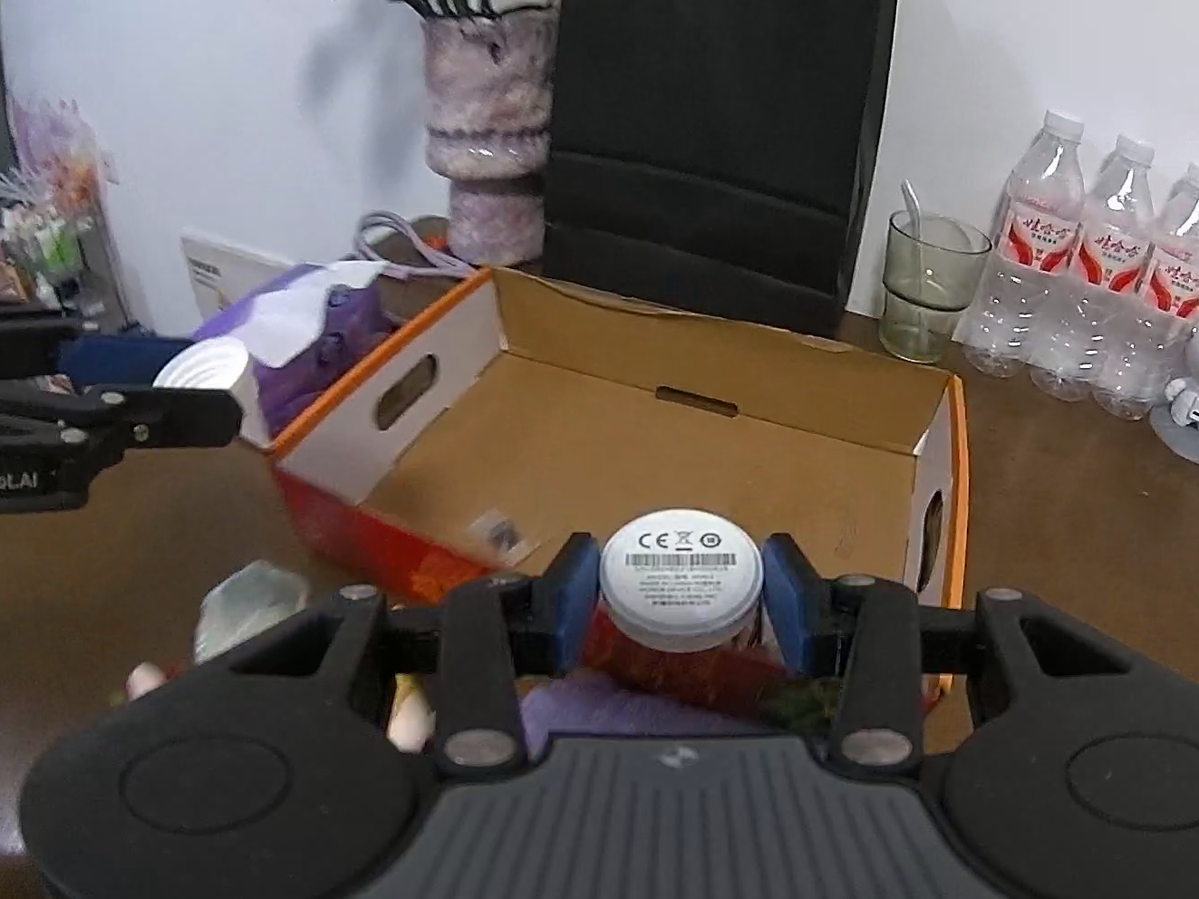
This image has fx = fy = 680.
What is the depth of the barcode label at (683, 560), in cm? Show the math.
Physical span ≈ 2.3 cm
Endpoints: (626, 560), (736, 560)
Span in pixels = 736 − 626 = 110 px
Distance from the camera = focal length × physical span / span in pixels = 680 × 2.3 / 110 = 14.2 cm
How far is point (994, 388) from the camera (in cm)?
51.6
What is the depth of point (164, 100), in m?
0.877
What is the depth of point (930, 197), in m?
0.527
